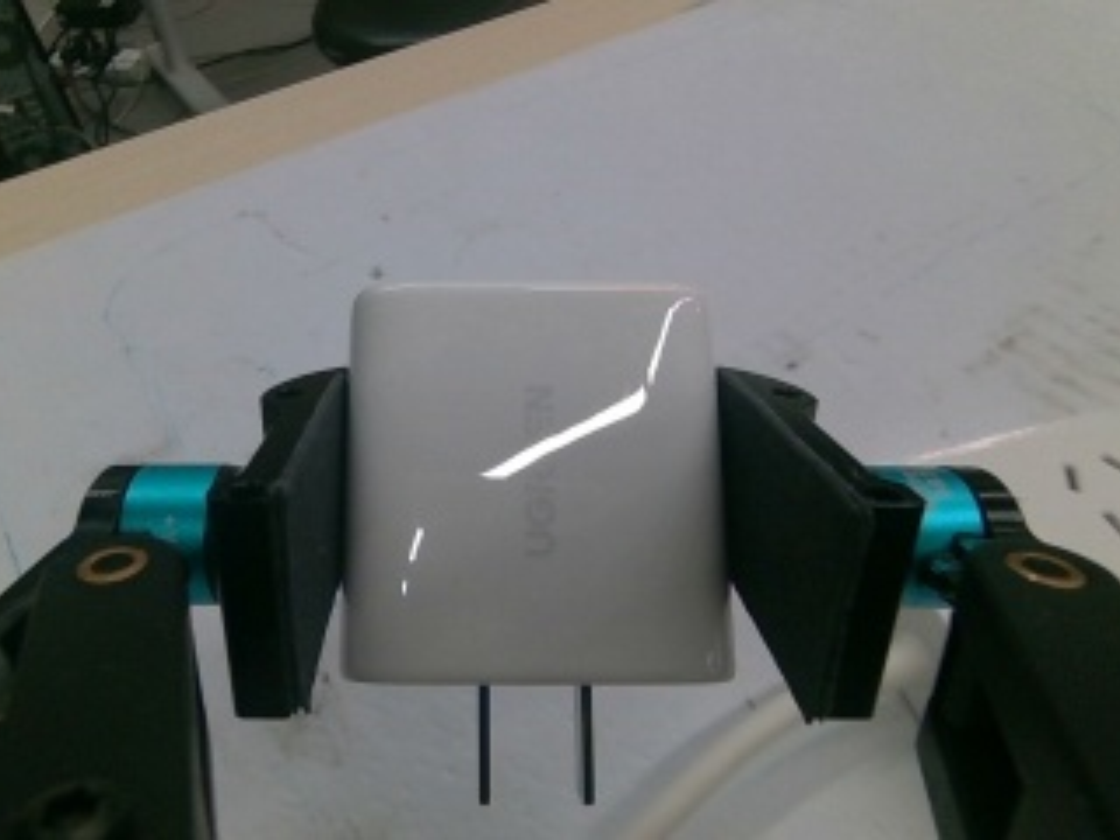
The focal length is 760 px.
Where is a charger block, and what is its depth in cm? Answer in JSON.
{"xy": [537, 568], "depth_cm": 8.0}
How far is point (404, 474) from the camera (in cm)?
8.2
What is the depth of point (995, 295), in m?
0.27
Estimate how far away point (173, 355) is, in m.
0.27
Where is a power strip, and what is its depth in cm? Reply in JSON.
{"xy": [1104, 470], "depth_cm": 18.8}
